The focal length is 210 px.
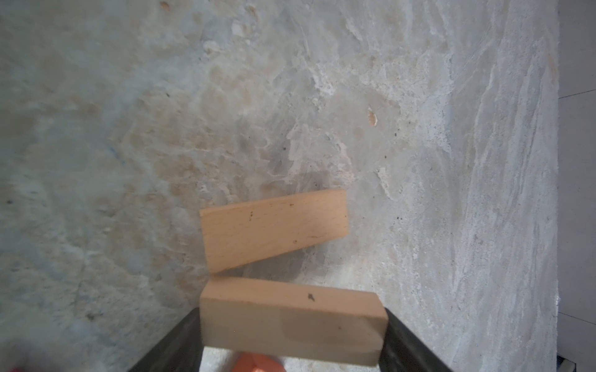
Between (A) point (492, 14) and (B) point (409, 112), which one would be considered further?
(A) point (492, 14)

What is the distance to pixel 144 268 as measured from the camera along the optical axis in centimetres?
8.9

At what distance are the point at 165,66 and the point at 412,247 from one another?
190 millimetres

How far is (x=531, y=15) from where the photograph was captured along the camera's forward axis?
0.230 meters

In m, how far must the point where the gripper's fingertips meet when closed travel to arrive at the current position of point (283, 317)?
0.015

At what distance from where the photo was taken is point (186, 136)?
0.094m

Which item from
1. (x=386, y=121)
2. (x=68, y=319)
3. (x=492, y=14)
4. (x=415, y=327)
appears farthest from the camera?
(x=492, y=14)

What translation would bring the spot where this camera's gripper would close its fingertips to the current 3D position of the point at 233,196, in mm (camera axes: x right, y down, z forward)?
(-26, -52, 10)

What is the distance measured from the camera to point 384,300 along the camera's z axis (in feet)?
0.504

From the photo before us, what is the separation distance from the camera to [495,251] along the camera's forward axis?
0.222 m

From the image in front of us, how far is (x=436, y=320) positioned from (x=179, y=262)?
21.4 cm

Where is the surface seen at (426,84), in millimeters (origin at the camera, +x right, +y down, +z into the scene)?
(108, -83, 162)

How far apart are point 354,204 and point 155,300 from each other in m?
0.118

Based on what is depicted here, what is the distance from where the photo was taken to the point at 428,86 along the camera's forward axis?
6.43 inches

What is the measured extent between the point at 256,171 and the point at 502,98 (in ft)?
0.891

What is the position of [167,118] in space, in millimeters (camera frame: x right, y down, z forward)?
(-52, -32, 90)

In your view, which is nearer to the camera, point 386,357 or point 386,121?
point 386,357

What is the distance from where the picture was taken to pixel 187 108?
0.307 ft

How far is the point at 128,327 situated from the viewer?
0.088 m

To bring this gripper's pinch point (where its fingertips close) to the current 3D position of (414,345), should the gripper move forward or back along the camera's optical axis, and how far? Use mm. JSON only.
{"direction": "back", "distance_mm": 27}

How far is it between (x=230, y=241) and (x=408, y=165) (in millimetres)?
140

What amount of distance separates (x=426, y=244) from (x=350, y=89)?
0.434 feet

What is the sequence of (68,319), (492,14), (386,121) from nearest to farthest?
(68,319) < (386,121) < (492,14)

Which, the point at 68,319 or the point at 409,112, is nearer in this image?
the point at 68,319

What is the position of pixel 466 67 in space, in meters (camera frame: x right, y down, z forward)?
(0.158, -0.108, 0.184)

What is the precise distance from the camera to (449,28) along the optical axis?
0.171m

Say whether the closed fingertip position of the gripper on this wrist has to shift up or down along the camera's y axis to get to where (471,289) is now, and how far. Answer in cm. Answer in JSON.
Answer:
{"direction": "down", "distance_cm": 3.3}
